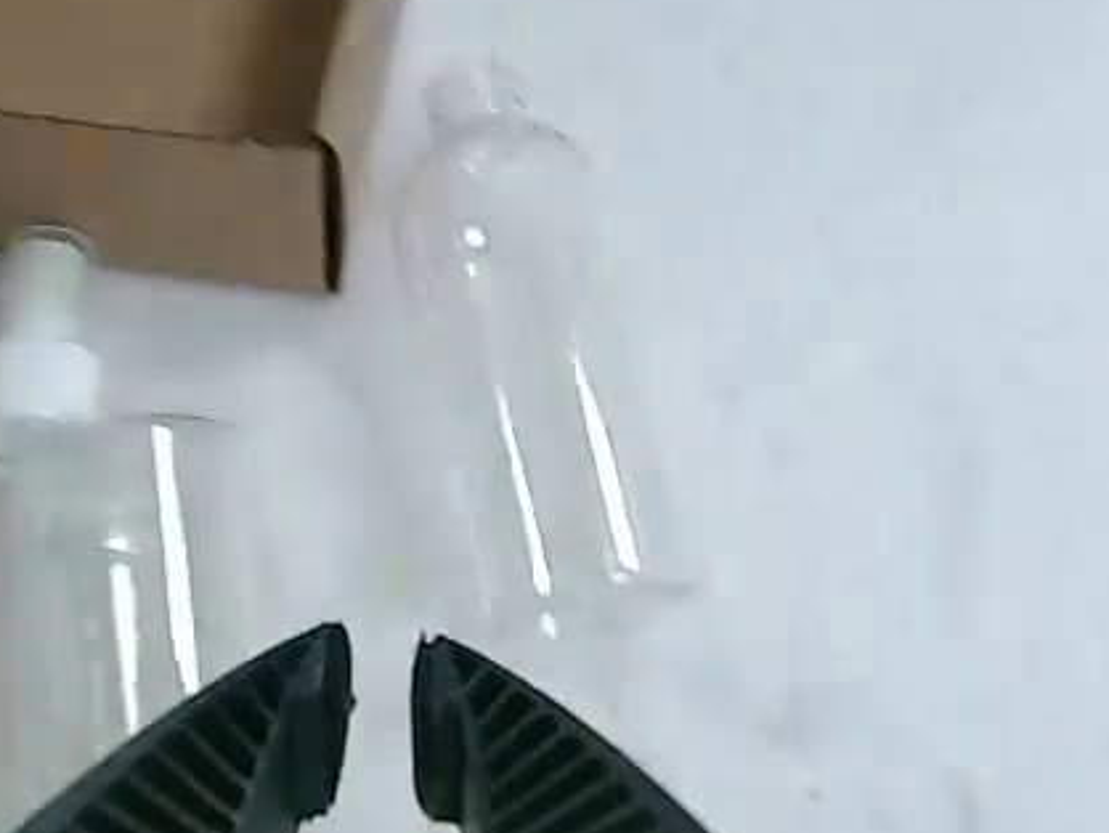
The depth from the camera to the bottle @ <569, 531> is 0.234 meters.
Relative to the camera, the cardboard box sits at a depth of 0.283 meters.
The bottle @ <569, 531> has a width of 0.041 meters.
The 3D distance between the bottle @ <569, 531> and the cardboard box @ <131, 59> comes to 0.156 meters.
